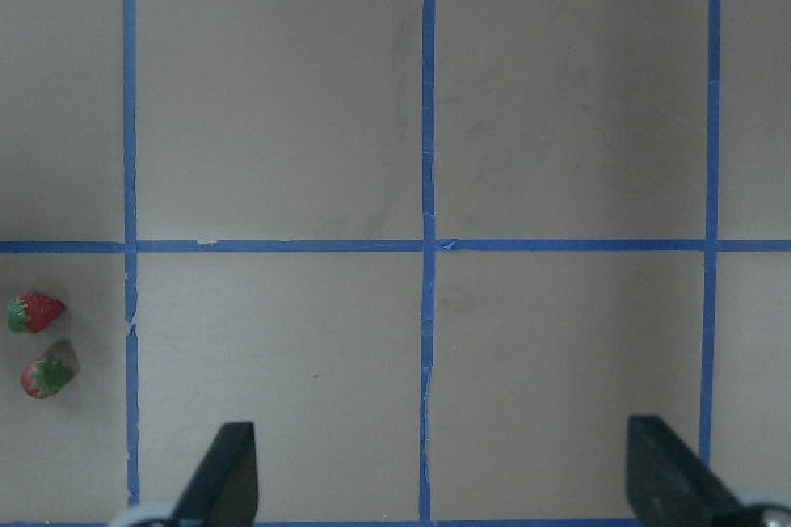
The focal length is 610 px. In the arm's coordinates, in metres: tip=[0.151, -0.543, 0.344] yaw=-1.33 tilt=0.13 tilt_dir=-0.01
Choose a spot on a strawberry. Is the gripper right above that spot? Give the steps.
Strawberry: at (32, 311)
Spot straight below the gripper: (398, 293)
Gap right in the picture ≈ -0.286 m
Gap up in the picture ≈ -0.004 m
Picture right, in the arm's axes = (cos(yaw), sin(yaw)) = (cos(-1.33), sin(-1.33)) = (0.238, -0.971)
Picture up, in the arm's axes = (-sin(yaw), cos(yaw)) = (0.971, 0.238)
Move = gap right · picture right + gap up · picture up = -0.286 · (0.238, -0.971) + (-0.004) · (0.971, 0.238) = (-0.072, 0.277) m
Goal = tip + move = (0.151, -0.543) + (-0.072, 0.277) = (0.079, -0.266) m
Length of the move = √((-0.072)² + 0.277²) = 0.286 m
Lined up (within 0.02 m)? 0.286 ≥ 0.02, so no
